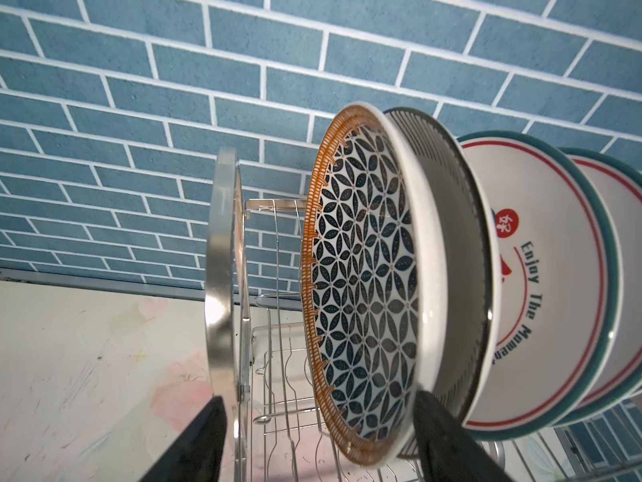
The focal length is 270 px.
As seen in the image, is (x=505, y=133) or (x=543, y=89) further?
(x=543, y=89)

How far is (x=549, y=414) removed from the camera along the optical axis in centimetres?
13.6

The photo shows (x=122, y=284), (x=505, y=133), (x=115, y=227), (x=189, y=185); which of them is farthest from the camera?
(x=122, y=284)

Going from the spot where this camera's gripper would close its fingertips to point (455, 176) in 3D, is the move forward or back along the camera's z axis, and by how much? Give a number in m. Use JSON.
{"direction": "forward", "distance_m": 0.024}

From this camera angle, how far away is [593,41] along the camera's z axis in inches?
12.04

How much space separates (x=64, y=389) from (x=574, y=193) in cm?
65.7

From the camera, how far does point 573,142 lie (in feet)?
1.253

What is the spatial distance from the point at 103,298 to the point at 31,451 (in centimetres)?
24.0

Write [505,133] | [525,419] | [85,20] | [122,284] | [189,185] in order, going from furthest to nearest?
1. [122,284]
2. [189,185]
3. [85,20]
4. [505,133]
5. [525,419]

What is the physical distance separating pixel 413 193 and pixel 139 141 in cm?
40.4

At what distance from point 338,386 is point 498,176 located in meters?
0.183

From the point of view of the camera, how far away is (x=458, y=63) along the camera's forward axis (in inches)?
12.51

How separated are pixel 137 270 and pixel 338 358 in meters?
0.529

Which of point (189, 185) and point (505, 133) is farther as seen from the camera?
point (189, 185)

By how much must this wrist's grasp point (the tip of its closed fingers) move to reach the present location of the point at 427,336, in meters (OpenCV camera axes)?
(0.040, -0.021, 0.003)

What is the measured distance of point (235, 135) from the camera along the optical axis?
1.203ft

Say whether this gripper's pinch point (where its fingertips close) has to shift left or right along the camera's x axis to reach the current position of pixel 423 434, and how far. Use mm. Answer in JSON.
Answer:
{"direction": "right", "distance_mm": 34}

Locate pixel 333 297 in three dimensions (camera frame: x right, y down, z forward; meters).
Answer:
(0.011, 0.047, 0.242)

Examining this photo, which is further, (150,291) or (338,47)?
(150,291)

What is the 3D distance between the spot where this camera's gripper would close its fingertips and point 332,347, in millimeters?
141

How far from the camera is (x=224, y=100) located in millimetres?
338

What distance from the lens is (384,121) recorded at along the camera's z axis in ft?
0.421

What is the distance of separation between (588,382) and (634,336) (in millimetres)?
62

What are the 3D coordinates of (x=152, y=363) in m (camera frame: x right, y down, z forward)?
(-0.301, 0.205, 0.468)

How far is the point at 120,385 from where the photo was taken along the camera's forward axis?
43.5 cm

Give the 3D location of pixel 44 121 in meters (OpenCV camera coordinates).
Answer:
(-0.363, -0.145, 0.350)

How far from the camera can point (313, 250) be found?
10.26 inches
